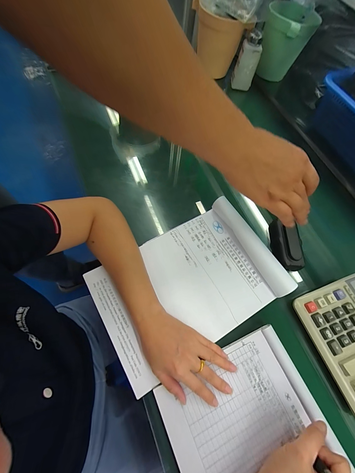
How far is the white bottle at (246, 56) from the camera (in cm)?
60.3
